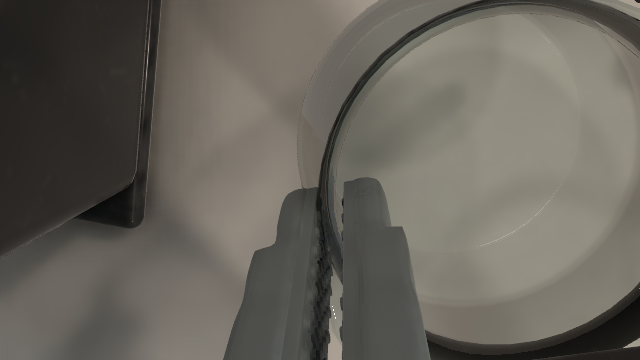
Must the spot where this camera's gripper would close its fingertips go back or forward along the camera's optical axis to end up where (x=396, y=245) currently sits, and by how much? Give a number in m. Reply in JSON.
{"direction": "back", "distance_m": 0.041}

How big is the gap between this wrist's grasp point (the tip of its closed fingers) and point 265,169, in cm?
15.4

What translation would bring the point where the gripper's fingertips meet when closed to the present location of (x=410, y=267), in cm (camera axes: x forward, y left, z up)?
(-4.6, -1.3, -0.8)

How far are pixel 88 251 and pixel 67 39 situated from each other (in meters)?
0.170

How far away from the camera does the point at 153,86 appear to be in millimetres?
279

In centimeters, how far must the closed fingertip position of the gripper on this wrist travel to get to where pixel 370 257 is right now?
4.4

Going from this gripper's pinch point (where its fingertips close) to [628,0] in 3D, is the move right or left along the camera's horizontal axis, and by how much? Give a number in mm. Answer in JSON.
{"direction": "right", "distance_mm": 149}

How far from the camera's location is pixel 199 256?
317 millimetres

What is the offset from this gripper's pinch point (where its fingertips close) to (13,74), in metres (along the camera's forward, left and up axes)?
(0.014, 0.103, 0.043)

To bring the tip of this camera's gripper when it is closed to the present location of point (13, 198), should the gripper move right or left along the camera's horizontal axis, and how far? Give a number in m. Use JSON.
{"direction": "left", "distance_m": 0.109}

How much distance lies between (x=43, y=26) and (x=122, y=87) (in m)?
0.066

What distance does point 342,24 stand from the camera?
0.912 ft

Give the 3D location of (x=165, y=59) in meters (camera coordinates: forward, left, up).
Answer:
(0.291, 0.086, 0.067)

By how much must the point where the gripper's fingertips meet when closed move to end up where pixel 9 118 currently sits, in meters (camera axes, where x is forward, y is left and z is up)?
(0.016, 0.105, 0.029)

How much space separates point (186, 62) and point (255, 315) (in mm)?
220

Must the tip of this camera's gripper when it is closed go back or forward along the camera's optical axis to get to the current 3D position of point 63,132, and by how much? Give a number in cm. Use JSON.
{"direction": "forward", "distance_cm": 4.9}

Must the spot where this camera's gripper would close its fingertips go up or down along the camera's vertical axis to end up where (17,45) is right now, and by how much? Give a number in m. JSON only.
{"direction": "up", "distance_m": 0.052}

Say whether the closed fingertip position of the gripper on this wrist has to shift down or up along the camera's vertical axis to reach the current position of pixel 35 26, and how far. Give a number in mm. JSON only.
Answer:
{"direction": "up", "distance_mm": 60}

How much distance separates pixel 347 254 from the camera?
0.114 meters

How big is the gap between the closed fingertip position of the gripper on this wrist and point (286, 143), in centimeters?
14.9
